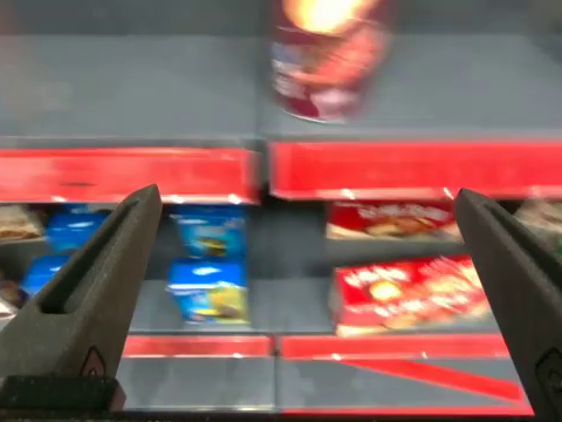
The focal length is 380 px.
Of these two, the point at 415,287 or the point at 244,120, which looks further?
the point at 415,287

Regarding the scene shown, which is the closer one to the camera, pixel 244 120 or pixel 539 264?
pixel 539 264

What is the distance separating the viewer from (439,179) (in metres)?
0.287

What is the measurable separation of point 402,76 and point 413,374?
2.271ft

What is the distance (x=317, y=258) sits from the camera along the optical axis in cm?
65.8

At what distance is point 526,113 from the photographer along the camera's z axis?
0.961 ft

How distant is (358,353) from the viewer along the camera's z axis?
587 mm

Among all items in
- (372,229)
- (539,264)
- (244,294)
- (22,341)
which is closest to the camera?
(22,341)

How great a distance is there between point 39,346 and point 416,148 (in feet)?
0.857

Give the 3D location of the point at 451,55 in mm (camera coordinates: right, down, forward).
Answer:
(152, -139, 342)

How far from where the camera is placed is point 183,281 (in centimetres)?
47.3

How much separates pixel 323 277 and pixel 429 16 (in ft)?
1.332

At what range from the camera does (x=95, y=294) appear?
0.263ft

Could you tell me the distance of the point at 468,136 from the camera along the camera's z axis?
280mm

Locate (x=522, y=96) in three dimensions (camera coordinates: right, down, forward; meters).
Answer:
(0.192, -0.091, 0.304)

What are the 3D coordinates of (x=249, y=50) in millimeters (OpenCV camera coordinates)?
(-30, -149, 356)

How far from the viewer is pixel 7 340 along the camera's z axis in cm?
7.0

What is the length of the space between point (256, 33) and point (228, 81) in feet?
0.256

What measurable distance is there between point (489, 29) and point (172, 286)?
439mm

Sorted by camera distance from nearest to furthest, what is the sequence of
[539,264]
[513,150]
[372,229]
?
[539,264], [513,150], [372,229]

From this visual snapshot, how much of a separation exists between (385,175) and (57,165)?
24.6cm

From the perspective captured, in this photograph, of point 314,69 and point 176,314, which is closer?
point 314,69

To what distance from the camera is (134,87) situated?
0.321 m
